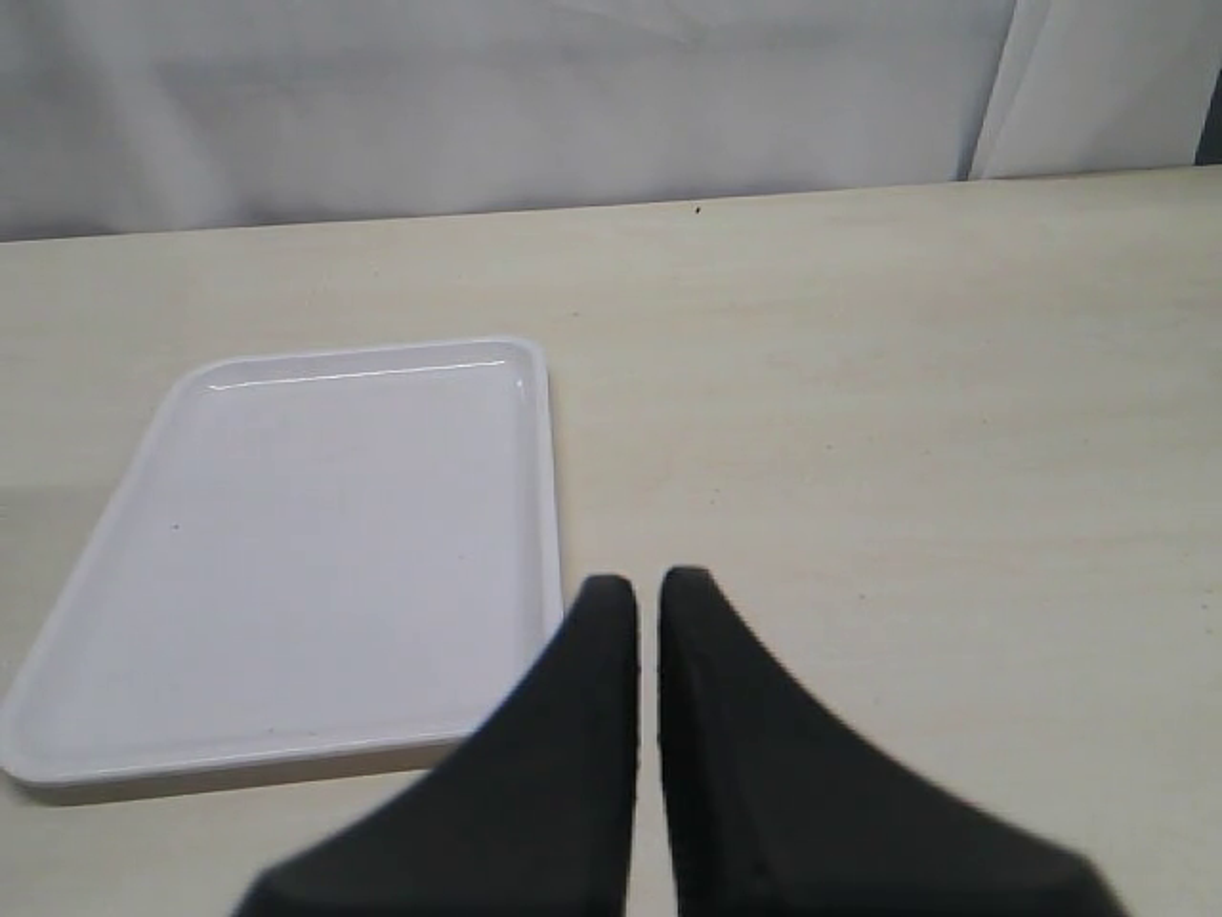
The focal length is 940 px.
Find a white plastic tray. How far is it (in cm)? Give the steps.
Pixel: (316, 574)
Edges: (70, 579), (557, 538)
Span in the image = √((557 − 70)² + (579 − 538)²) = 489 px
Actual span ≈ 19.6 cm
Depth = focal length × actual span ÷ span in the image = 940 × 19.6 ÷ 489 = 37.7 cm
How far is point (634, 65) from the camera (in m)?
0.619
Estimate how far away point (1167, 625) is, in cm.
34.8
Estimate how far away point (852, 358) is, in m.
0.506
